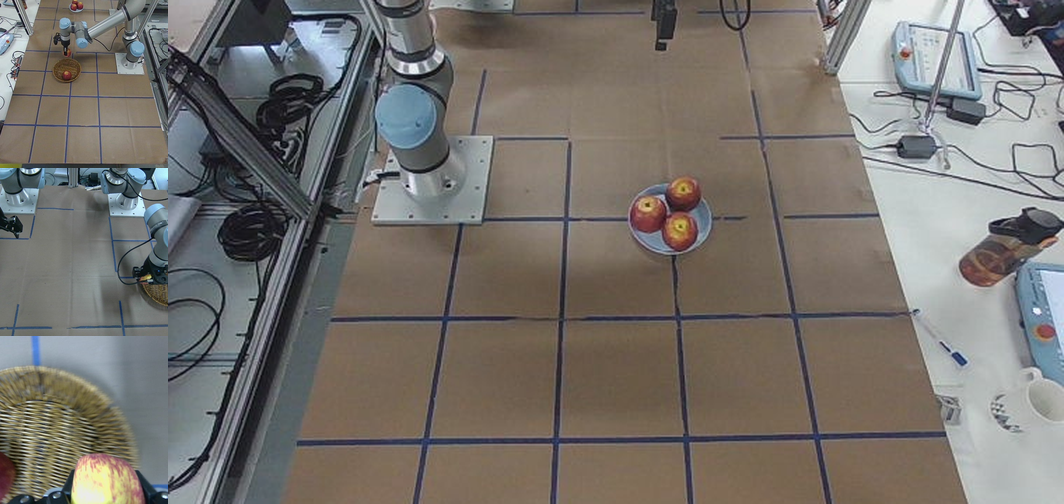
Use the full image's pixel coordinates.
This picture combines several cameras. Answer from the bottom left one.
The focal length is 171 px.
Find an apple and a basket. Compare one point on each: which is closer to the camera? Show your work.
Apple: pixel (106, 486), depth ≈ 11.0 cm
Basket: pixel (61, 409), depth ≈ 22.7 cm
Depths: 11.0 < 22.7
Closer to the camera: apple
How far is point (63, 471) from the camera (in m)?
0.24
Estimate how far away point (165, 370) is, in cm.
21.9
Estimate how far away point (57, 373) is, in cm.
18.6
